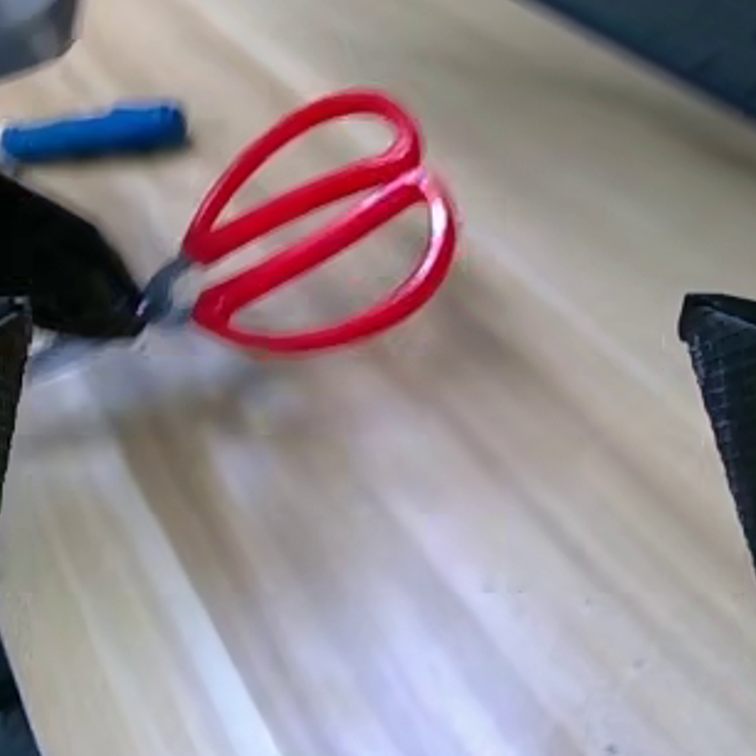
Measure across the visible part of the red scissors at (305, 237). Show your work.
Physical span ≈ 10.6 cm
Edge pixels: (147, 317), (434, 173)
Span in the image = √((434 − 147)² + (317 − 173)²) = 321 px
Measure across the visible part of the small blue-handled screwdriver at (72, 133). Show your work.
Physical span ≈ 8.5 cm
Edge pixels: (0, 141), (187, 122)
Span in the image = √((187 − 0)² + (141 − 122)²) = 188 px
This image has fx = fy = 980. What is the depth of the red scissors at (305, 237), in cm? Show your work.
Distance from the camera = focal length × physical span / span in the image = 980 × 10.6 / 321 = 32.4 cm
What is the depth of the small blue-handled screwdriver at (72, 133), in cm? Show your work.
Distance from the camera = focal length × physical span / span in the image = 980 × 8.5 / 188 = 44.3 cm
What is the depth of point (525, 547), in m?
0.256
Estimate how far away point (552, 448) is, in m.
0.272
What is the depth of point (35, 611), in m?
0.291
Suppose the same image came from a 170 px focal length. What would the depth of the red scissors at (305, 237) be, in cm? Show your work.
Distance from the camera = focal length × physical span / span in the image = 170 × 10.6 / 321 = 5.6 cm
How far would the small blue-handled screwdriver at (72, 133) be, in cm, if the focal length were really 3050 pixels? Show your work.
Distance from the camera = focal length × physical span / span in the image = 3050 × 8.5 / 188 = 137.9 cm
